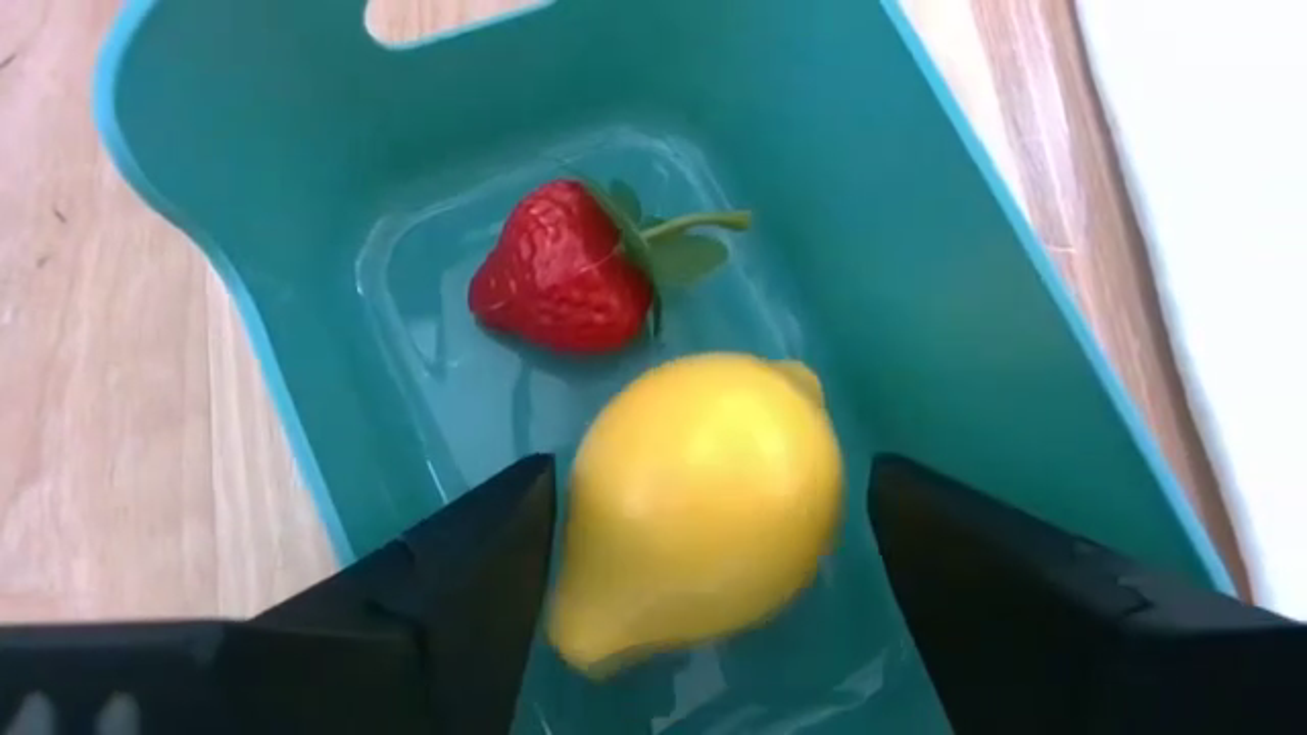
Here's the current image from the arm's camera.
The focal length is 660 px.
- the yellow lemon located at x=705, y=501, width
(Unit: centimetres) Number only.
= 5
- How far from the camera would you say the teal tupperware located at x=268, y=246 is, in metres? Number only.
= 0.10
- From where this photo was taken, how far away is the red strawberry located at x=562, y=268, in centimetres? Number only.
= 11
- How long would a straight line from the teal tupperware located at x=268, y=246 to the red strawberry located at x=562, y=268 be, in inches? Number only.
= 2
